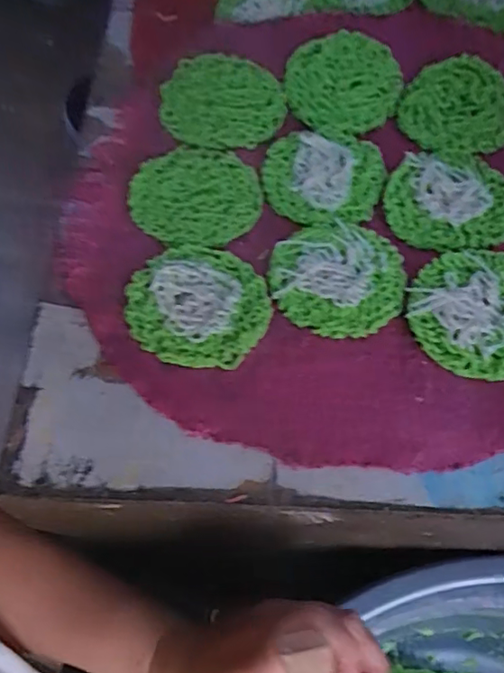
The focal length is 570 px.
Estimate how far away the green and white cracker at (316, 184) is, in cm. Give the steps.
Edge pixels: (260, 174), (386, 174)
True span ~ 8.2 cm
Span in pixels = 386 - 260 = 126 px
Depth = focal length * true span / span in pixels = 570 * 8.2 / 126 = 37.1 cm
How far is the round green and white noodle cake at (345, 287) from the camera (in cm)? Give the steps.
Edge pixels: (268, 280), (406, 280)
True span ~ 8.1 cm
Span in pixels = 406 - 268 = 138 px
Depth = focal length * true span / span in pixels = 570 * 8.1 / 138 = 33.5 cm
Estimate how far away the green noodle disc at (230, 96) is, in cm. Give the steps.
Edge pixels: (159, 106), (287, 106)
True span ~ 8.5 cm
Span in pixels = 287 - 159 = 128 px
Depth = focal length * true span / span in pixels = 570 * 8.5 / 128 = 37.9 cm
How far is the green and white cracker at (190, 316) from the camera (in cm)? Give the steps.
Edge pixels: (123, 310), (273, 310)
True span ~ 8.5 cm
Span in pixels = 273 - 123 = 150 px
Depth = focal length * true span / span in pixels = 570 * 8.5 / 150 = 32.3 cm
